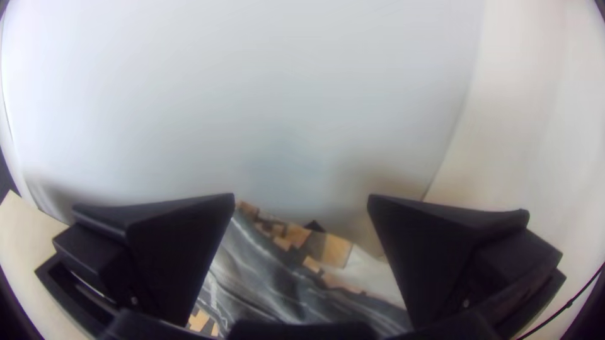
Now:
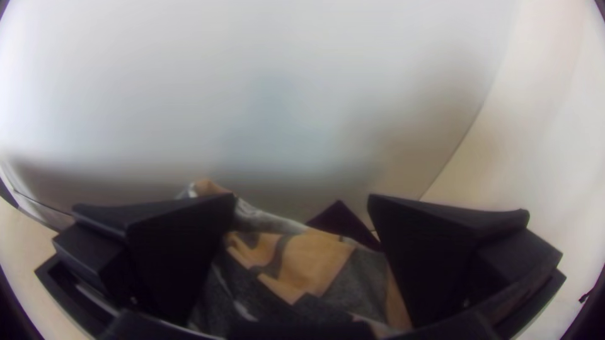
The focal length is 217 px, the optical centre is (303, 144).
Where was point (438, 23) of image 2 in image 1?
[393, 111]
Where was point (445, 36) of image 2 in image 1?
[400, 118]
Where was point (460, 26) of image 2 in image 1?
[414, 107]
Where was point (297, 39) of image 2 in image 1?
[298, 138]
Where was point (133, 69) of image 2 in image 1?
[194, 150]
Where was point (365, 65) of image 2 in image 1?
[342, 148]
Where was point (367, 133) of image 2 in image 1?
[348, 189]
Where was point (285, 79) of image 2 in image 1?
[292, 160]
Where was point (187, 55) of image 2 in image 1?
[232, 146]
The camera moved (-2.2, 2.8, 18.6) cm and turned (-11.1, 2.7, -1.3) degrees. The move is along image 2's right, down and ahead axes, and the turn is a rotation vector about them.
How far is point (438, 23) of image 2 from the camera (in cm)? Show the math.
Match in image 1: (393, 111)
Lens distortion: too large to triangulate
Depth ≈ 23.5 cm
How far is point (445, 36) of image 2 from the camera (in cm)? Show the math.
Match in image 1: (400, 118)
Lens distortion: too large to triangulate
Depth ≈ 25.0 cm
